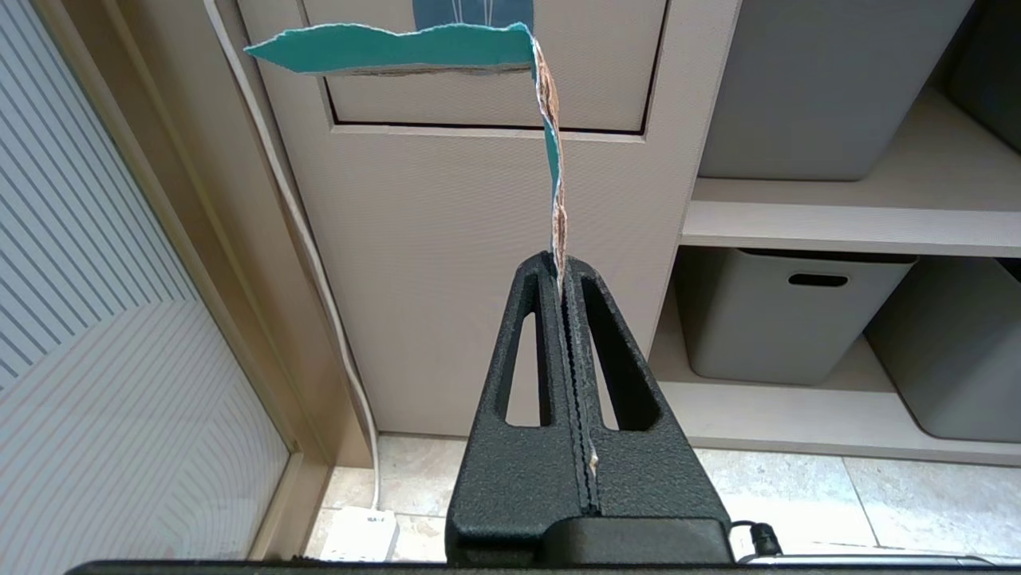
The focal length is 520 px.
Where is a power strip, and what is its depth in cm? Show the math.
Position in the image: (363, 529)
Edge pixels: (328, 533), (396, 535)
Apparent size = √((396 - 328)² + (535 - 533)²) = 68 px
True size ≈ 10.6 cm
Distance from the camera = focal length · true size / apparent size = 520 · 10.6 / 68 = 81.1 cm
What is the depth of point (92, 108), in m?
0.395
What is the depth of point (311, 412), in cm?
76.6
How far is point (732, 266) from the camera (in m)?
0.730
